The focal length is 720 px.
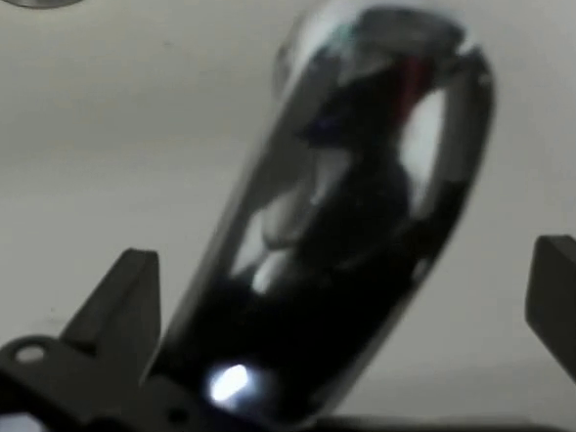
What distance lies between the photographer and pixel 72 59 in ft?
1.373

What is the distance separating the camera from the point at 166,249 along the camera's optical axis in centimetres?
47.1

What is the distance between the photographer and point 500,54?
44.8 cm

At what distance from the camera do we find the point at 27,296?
0.443 meters

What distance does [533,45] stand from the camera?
442 mm

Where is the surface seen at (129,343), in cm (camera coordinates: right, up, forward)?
(-2.8, -2.3, 12.6)

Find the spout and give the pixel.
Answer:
(326, 211)

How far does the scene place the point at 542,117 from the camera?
42.9 cm

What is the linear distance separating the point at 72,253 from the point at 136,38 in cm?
14.3

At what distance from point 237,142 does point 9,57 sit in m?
0.149

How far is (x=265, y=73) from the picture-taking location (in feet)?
1.437

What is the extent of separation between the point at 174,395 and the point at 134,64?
1.182 feet

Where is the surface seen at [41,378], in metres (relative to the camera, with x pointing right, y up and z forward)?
(-0.038, -0.025, 0.107)

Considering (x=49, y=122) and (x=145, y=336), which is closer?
(x=145, y=336)

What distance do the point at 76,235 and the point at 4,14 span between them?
14.4cm

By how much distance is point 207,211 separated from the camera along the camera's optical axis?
46.5 centimetres
